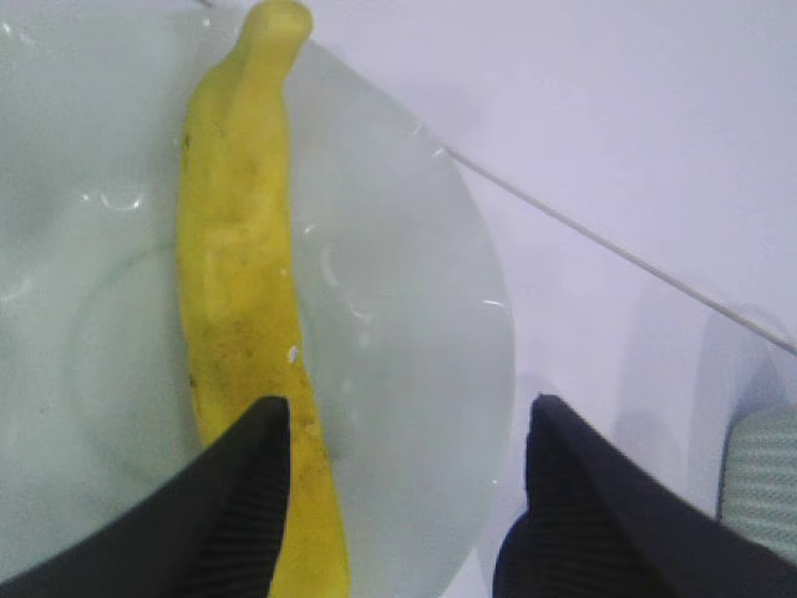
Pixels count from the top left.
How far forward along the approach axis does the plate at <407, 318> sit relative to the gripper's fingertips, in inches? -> 5.3 in or so.
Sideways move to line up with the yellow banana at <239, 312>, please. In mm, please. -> Maybe 57 mm to the left.
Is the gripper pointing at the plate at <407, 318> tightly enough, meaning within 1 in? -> Nope
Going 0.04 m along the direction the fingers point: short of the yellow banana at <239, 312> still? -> Yep
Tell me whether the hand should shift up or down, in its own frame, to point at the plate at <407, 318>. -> Go down.
